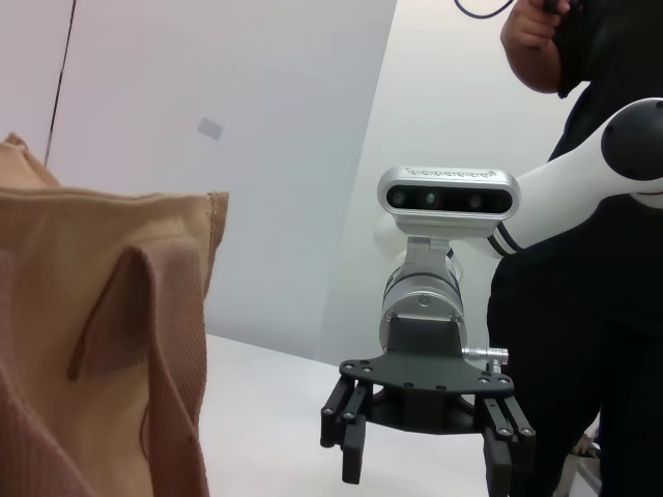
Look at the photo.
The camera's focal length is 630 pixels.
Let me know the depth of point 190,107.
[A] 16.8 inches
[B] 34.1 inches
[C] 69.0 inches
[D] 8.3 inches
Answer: B
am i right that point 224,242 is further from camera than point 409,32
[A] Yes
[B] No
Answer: B
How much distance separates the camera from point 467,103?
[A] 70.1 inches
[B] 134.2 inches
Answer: A
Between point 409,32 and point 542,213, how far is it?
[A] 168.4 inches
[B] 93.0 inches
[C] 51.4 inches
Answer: C
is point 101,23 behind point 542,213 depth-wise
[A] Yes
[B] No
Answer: A
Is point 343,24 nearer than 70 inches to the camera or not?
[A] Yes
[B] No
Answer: A
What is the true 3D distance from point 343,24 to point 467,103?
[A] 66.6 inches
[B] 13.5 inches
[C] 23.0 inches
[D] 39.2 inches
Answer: D
